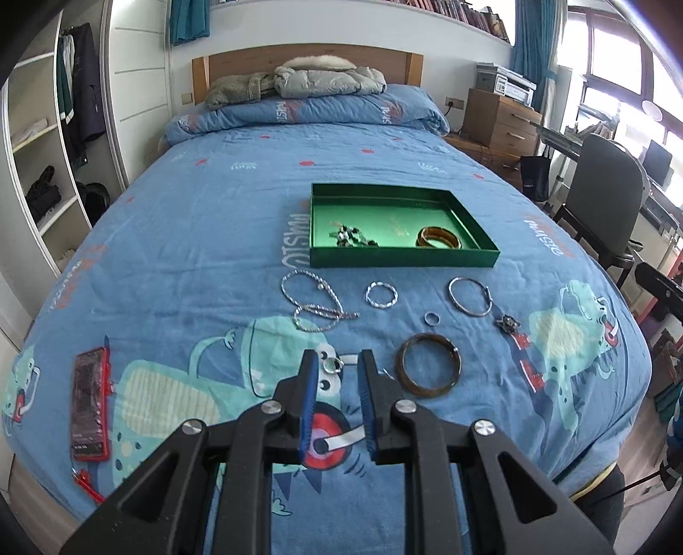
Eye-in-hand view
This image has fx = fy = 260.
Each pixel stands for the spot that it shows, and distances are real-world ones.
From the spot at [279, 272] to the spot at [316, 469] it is 249mm.
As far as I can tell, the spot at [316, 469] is 195mm from the camera.
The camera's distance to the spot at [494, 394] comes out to 239mm.
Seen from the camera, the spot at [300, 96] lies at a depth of 1045mm.
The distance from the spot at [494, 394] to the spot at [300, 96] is 1391mm.
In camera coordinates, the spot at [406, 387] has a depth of 253mm.
